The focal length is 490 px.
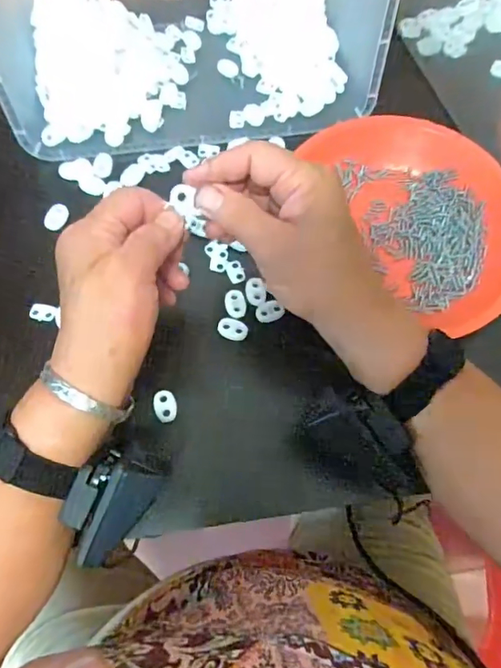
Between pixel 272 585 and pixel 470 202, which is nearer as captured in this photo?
pixel 272 585

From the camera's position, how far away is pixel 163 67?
1.453 ft

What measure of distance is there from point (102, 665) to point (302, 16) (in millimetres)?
518

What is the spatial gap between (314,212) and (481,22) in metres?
0.361

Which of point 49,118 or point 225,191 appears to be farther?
point 49,118

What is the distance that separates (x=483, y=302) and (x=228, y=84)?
0.289 m

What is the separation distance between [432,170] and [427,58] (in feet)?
0.440

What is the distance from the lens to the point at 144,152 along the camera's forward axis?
0.418 meters

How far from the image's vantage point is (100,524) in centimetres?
26.5

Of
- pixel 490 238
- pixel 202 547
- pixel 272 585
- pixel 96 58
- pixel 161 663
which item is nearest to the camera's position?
pixel 161 663

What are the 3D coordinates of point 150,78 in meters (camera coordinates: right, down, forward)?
(-0.089, -0.225, 0.435)

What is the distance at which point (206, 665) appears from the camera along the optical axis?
243 mm

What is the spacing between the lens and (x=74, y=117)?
1.371 feet

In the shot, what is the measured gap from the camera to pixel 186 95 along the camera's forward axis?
436mm

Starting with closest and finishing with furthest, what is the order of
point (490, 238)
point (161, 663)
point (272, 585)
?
point (161, 663) < point (272, 585) < point (490, 238)

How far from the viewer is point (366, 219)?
0.403 m

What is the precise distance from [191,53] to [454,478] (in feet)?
1.383

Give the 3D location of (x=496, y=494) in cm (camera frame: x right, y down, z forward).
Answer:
(15.1, 9.8, 30.2)

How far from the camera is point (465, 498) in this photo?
0.314m

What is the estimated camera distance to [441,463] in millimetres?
325

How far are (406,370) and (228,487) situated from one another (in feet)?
0.472

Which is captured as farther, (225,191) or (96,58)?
(96,58)

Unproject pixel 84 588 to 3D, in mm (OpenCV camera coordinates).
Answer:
(-176, 270, 517)
